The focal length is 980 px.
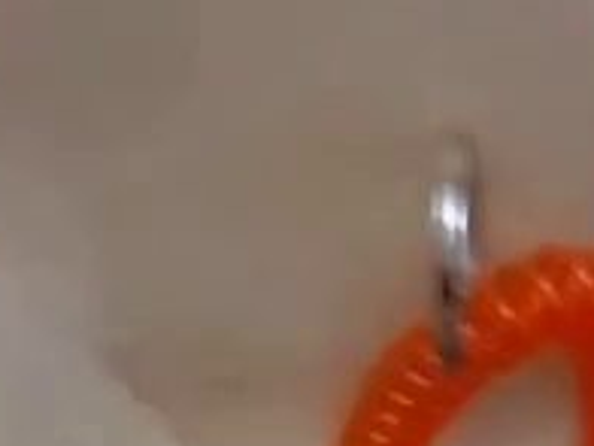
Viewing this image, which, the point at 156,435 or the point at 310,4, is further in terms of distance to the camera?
the point at 156,435

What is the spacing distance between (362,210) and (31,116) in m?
0.040

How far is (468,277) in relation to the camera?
0.119 metres

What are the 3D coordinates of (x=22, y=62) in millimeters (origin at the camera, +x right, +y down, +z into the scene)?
(-30, -18, 107)

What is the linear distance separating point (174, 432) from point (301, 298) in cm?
2.6

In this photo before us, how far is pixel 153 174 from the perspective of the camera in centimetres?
11.4

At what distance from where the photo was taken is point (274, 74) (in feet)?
0.360

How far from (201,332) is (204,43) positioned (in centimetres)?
3.6

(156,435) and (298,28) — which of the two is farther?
(156,435)

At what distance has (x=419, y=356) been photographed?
0.122 m

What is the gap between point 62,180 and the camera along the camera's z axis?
11.3cm

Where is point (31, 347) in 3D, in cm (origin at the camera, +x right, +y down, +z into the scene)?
(-3.4, 1.6, 12.3)

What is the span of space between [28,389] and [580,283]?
7.0 cm

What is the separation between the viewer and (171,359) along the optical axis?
0.125 metres

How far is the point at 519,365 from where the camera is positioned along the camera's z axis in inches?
4.95

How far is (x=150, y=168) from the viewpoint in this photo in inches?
4.47

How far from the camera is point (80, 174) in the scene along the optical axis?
4.45 inches

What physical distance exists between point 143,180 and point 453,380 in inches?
1.78

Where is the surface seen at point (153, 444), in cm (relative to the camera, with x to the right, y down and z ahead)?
(-2.0, 3.0, 13.1)

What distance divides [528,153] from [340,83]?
23 millimetres
